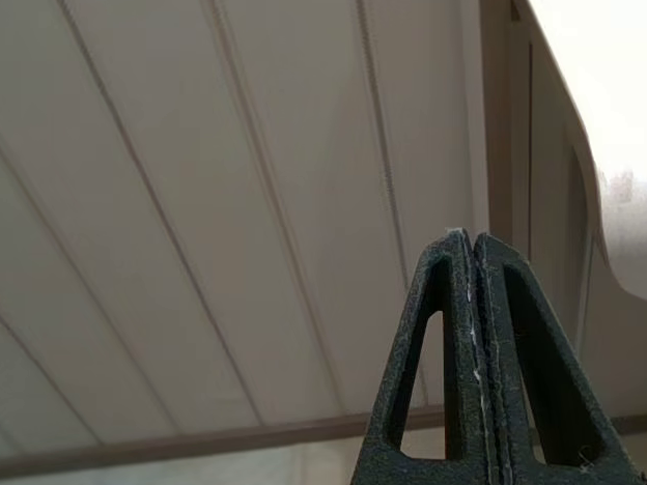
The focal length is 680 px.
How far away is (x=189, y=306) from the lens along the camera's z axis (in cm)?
90.1

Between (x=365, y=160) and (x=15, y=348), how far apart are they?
1.919 ft

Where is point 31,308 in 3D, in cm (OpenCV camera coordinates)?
(-36.9, 8.6, 91.6)

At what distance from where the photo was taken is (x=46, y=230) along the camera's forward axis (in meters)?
0.813

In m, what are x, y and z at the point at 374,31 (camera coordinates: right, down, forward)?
(0.046, -0.181, 0.588)

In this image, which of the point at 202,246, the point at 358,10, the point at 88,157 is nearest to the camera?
the point at 358,10

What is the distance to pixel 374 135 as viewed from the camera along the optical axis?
67.7cm

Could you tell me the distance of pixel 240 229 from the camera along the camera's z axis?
2.561 ft

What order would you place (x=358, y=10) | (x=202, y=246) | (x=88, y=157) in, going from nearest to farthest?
1. (x=358, y=10)
2. (x=88, y=157)
3. (x=202, y=246)

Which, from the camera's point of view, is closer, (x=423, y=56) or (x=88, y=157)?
(x=423, y=56)

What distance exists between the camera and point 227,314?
0.908 meters

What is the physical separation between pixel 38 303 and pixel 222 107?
41.9 cm

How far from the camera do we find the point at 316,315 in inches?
35.59

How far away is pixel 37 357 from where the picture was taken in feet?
3.247

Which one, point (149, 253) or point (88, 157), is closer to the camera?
point (88, 157)

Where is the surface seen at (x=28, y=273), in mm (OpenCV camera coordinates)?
(-351, 38, 866)

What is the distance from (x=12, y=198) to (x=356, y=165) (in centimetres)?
37.5

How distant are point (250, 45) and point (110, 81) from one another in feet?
0.491

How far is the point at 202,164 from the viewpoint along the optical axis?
27.88 inches

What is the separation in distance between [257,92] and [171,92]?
78 millimetres

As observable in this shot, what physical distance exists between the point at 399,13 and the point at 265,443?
2.616ft

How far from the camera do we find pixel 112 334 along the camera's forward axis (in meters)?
0.945

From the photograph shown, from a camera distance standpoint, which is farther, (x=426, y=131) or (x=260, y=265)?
(x=260, y=265)
